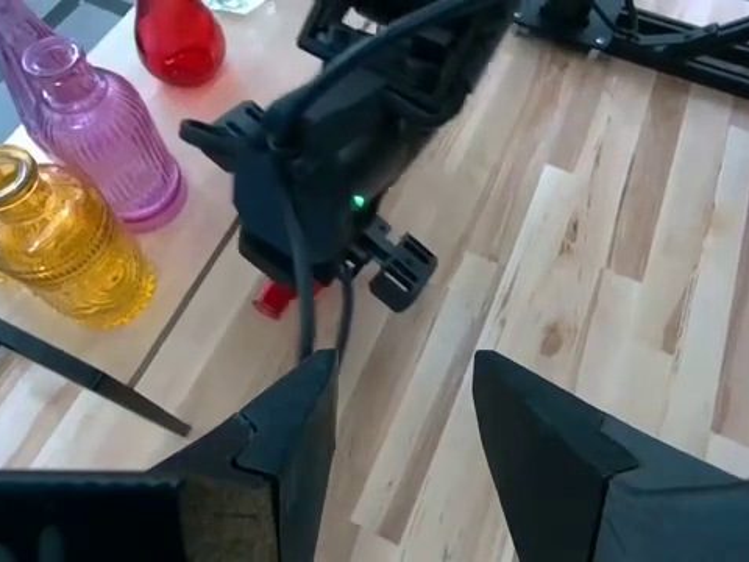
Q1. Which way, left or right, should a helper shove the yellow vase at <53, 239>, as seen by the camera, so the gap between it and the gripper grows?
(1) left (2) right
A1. 1

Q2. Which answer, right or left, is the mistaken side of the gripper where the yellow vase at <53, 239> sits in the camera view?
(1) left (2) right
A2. 2

